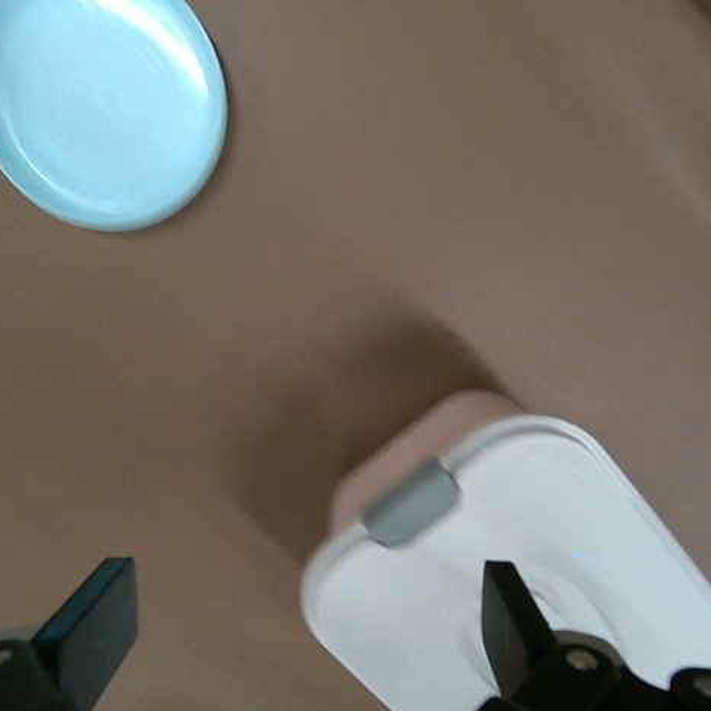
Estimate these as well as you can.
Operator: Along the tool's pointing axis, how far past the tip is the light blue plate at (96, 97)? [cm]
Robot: around 29.8 centimeters
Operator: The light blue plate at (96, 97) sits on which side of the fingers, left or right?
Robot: left
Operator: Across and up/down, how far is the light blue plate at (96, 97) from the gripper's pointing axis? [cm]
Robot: 17.9 centimeters left; 24.3 centimeters up
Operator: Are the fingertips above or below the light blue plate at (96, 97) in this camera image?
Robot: below
